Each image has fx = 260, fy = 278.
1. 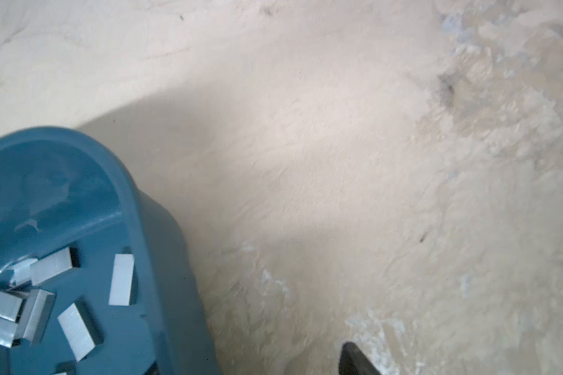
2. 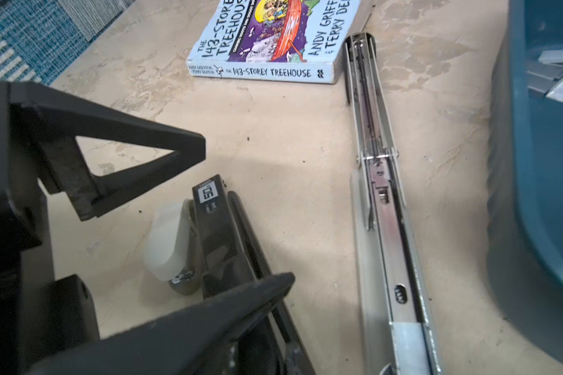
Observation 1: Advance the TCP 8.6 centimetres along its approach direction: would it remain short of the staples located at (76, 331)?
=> no
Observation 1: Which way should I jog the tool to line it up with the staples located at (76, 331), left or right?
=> left
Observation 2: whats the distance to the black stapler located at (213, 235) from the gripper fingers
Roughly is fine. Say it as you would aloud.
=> seven centimetres
